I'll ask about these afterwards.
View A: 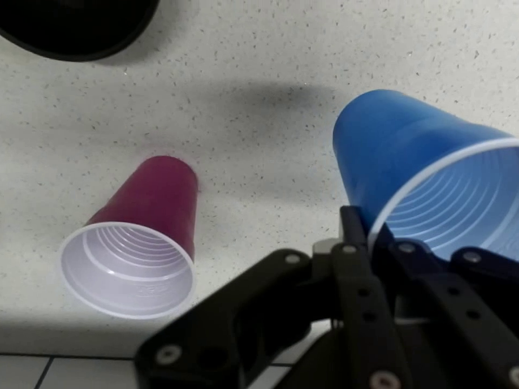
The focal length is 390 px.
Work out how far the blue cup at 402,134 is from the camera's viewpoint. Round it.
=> 16 cm
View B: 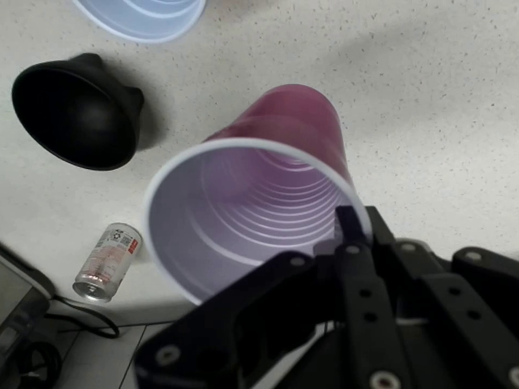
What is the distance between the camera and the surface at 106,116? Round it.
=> 45 cm
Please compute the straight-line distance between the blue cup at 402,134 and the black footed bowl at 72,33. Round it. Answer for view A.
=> 23 cm
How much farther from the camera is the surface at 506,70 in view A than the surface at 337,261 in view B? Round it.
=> 19 cm
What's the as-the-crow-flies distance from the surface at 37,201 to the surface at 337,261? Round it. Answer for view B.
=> 61 cm
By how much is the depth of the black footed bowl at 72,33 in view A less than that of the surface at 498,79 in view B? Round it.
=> 8 cm
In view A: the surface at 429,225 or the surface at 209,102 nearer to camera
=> The surface at 429,225
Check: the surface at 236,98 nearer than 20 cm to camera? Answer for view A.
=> Nope
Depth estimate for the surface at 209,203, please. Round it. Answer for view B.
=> 21 cm
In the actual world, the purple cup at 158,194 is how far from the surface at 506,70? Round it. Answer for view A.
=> 29 cm
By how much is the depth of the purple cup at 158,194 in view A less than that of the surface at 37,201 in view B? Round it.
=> 32 cm
